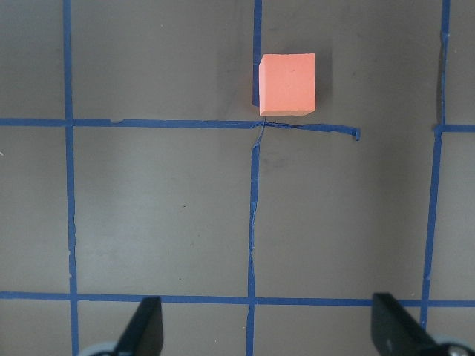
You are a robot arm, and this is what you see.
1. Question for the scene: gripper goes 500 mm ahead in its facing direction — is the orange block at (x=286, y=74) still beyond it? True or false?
false
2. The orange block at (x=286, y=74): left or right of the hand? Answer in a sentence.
With the gripper as reference, the orange block at (x=286, y=74) sits to the right.
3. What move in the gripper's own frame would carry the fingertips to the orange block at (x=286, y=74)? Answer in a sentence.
The TCP reaches the orange block at (x=286, y=74) after a tool-frame translation of 38 mm to the right, 150 mm up and 240 mm forward.
